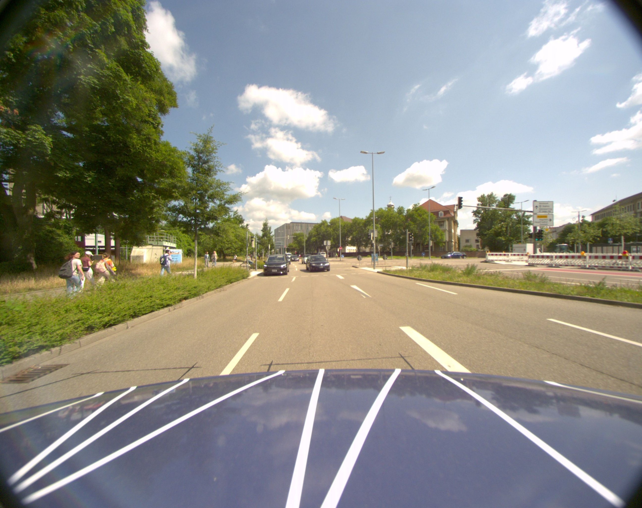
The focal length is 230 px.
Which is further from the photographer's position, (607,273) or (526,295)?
(607,273)

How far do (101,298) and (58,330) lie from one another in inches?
57.1

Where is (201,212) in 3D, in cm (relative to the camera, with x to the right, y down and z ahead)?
(-474, -171, 887)

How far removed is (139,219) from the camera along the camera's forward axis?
40.4ft

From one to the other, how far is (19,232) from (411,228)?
3073 inches

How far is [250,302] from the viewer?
26.5ft

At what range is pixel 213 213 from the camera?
31.4ft

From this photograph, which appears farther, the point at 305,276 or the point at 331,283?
the point at 305,276

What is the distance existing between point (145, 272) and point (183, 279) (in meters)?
9.73

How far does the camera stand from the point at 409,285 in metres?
10.6

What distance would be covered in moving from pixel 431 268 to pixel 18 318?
54.1 feet

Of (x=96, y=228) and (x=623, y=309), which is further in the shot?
(x=96, y=228)

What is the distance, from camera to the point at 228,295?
384 inches

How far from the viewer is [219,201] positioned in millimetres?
10266

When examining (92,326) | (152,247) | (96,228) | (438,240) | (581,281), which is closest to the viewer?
(92,326)

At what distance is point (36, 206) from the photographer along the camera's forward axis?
13.6 meters

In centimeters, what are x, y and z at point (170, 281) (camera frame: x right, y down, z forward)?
(-549, 89, 814)

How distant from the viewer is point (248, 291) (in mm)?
10767

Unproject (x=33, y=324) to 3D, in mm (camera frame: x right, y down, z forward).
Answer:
(-5023, 1178, 3925)

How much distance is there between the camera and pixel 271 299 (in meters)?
8.61

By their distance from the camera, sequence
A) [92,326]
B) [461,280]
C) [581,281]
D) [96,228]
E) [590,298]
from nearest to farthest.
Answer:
1. [92,326]
2. [590,298]
3. [461,280]
4. [581,281]
5. [96,228]

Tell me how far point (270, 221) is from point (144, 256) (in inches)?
535

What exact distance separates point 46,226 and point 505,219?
338 feet
